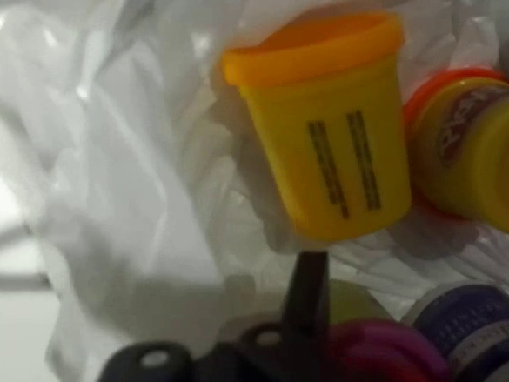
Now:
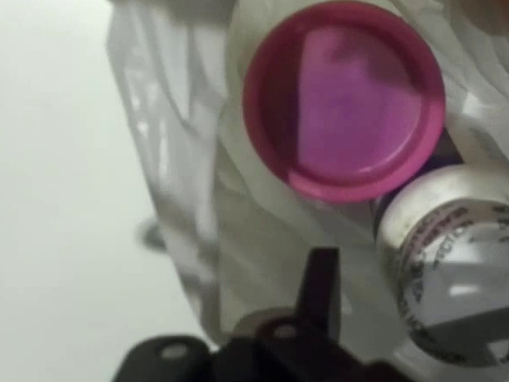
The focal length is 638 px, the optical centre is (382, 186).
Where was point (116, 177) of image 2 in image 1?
out of view
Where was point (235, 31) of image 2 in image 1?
hidden
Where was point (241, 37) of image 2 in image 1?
hidden
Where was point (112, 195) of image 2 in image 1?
out of view
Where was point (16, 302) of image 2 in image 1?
out of view
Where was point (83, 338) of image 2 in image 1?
out of view
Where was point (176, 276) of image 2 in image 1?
out of view
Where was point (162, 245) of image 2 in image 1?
out of view
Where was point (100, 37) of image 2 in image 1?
out of view
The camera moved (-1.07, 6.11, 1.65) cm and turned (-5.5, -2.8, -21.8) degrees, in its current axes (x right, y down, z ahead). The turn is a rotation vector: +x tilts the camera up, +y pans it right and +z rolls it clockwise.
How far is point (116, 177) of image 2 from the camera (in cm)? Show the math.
Match in image 1: out of view, so can't triangulate
Depth by eye: about 22.0 cm
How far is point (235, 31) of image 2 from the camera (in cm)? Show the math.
Match in image 1: hidden, so can't triangulate
Depth by eye: about 20.0 cm
